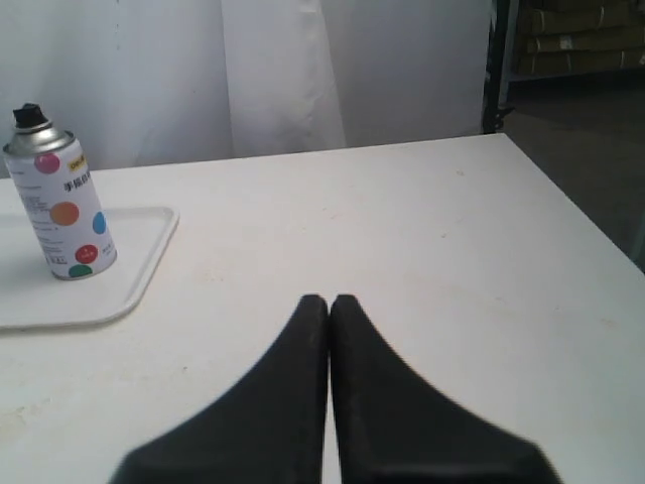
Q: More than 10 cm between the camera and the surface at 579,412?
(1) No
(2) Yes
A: 2
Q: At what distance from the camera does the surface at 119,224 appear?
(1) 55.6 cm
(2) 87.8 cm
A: 1
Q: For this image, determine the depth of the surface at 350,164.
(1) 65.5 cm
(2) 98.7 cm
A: 1
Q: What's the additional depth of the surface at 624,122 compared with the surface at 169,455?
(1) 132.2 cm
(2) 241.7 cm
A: 2
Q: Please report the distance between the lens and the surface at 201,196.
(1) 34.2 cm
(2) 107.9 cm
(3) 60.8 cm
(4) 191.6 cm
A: 3
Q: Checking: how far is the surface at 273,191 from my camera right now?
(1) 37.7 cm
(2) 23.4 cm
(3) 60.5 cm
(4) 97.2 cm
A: 3
